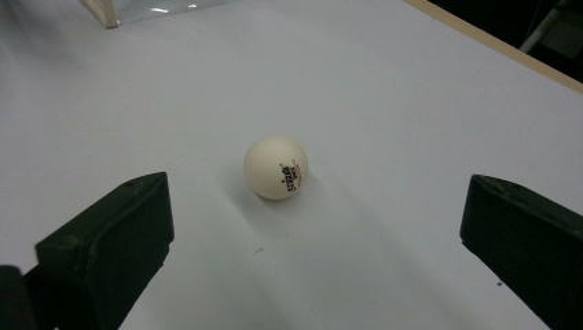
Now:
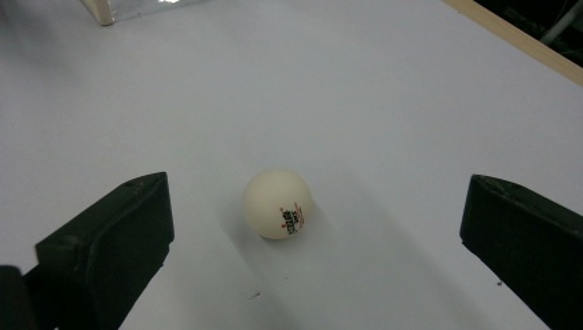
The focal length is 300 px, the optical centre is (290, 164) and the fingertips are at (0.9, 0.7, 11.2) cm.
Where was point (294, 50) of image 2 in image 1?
[288, 49]
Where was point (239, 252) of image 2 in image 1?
[241, 213]
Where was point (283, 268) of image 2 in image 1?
[284, 227]
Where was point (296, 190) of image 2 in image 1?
[294, 152]
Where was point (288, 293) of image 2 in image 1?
[288, 248]
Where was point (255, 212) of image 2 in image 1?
[255, 171]
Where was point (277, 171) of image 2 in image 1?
[275, 136]
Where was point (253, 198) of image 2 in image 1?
[254, 158]
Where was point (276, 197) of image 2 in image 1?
[275, 156]
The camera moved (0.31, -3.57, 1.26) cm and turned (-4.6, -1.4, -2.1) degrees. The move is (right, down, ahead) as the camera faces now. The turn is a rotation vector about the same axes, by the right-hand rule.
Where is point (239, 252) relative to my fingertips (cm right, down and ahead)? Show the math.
Match in image 1: (241, 213)
Lens distortion: small
With the camera's turn undone = (241, 213) rotated by (4.6, 1.4, 2.1) degrees = (248, 187)
Shift in y = 187 - 252 = -65 px
Pixels from centre = 187 - 164 = 23 px
Depth = (focal length * move down - pixels from centre * move ahead) / shift = (300 * (-3.57) - 23 * 1.26) / (-65) = (-1071 - 28.98) / (-65) = -1099.98 / (-65) = 16.9 cm
Right of the camera = (x - centre x) * depth / focal length = (239 - 290) * 16.9 / 300 = -2.9 cm
Down from the camera = (y - centre y) * depth / focal length = (252 - 164) * 16.9 / 300 = 5.0 cm
Offset = (right, down, depth) - fingertips = (-2.9, 5.0, 16.9) - (0.9, 0.7, 11.2) = (-3.8, 4.3, 5.7) cm
Between the fingers? no
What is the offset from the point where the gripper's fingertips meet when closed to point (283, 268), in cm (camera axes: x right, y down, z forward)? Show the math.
Match in image 1: (284, 227)
Lens distortion: small
With the camera's turn undone = (284, 227) rotated by (4.6, 1.4, 2.1) degrees = (290, 202)
Shift in y = 202 - 268 = -66 px
Pixels from centre = 202 - 164 = 38 px
Depth = (focal length * move down - pixels from centre * move ahead) / shift = (300 * (-3.57) - 38 * 1.26) / (-66) = (-1071 - 47.88) / (-66) = -1118.88 / (-66) = 17.0 cm
Right of the camera = (x - centre x) * depth / focal length = (283 - 290) * 17.0 / 300 = -0.4 cm
Down from the camera = (y - centre y) * depth / focal length = (268 - 164) * 17.0 / 300 = 5.9 cm
Offset = (right, down, depth) - fingertips = (-0.4, 5.9, 17.0) - (0.9, 0.7, 11.2) = (-1.3, 5.2, 5.8) cm
Between the fingers? no
